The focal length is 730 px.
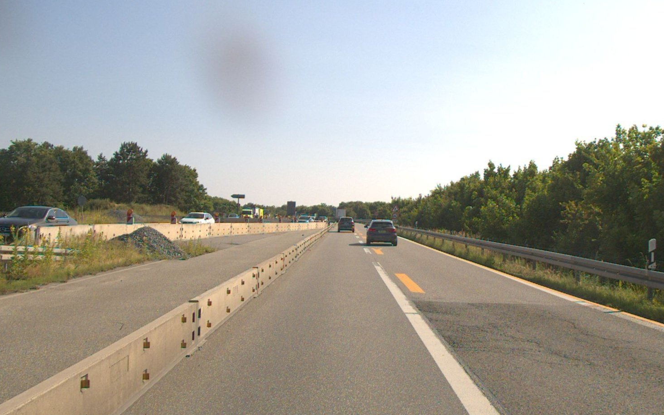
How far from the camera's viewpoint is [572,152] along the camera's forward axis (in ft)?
124

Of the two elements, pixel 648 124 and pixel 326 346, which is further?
pixel 648 124

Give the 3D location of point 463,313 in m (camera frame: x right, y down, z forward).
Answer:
(2.18, 1.66, 11.92)

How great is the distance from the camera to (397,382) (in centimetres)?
668

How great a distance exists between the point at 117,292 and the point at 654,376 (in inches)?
400

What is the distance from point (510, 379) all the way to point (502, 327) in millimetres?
3817

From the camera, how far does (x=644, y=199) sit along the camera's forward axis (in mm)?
22489

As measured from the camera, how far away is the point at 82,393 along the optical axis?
15.5 ft

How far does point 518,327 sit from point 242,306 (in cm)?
449

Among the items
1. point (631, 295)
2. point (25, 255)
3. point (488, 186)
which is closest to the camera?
point (631, 295)

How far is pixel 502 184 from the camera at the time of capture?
53.5 metres

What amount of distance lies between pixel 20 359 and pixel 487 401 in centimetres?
475

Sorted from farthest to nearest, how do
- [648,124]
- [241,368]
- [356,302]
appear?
1. [648,124]
2. [356,302]
3. [241,368]

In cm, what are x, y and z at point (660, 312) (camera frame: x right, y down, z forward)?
(568, 174, 1231)

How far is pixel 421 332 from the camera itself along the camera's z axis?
967cm

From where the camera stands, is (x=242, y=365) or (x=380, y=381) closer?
(x=380, y=381)

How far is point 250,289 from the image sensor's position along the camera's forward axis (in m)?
13.1

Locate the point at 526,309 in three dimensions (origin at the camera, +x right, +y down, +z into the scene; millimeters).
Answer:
(3475, 1738, 12856)

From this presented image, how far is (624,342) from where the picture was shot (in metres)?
9.46

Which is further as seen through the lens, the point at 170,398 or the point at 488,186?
the point at 488,186

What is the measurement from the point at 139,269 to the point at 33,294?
6656 mm

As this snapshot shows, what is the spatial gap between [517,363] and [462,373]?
100 centimetres

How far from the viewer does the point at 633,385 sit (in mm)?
6855
